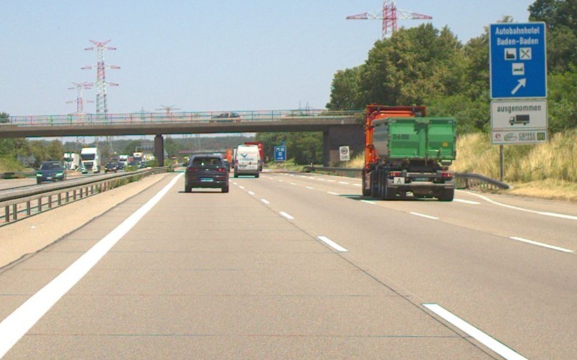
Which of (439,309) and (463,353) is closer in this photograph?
(463,353)

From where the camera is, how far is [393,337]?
1663 cm

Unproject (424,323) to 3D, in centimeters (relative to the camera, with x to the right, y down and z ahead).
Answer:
(125, 132, 1796)

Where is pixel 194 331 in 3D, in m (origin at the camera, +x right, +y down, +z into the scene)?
(-0.81, 1.32, 16.85)

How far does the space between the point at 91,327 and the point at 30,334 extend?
0.84 meters

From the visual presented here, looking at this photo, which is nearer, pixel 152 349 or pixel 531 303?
pixel 152 349

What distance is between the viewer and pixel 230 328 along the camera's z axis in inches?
684

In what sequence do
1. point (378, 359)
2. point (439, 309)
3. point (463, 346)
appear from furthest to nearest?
point (439, 309)
point (463, 346)
point (378, 359)

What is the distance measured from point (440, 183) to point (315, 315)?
2095 inches

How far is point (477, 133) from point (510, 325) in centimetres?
5424

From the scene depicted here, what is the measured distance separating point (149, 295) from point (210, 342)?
5.10 m

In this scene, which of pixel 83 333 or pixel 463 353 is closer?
pixel 463 353

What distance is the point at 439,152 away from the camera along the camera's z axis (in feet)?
235

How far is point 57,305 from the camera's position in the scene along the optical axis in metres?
19.7

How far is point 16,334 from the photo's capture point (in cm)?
1650

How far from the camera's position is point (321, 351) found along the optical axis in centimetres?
1525

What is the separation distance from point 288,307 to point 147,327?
8.97 ft

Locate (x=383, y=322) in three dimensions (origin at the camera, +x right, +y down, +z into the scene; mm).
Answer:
(883, 1325, 18146)

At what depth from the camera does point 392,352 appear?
1531 cm

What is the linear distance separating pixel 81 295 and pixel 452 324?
4684 mm

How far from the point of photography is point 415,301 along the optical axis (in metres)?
20.5

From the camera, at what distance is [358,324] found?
17.8 m

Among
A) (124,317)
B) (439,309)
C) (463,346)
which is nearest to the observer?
(463,346)
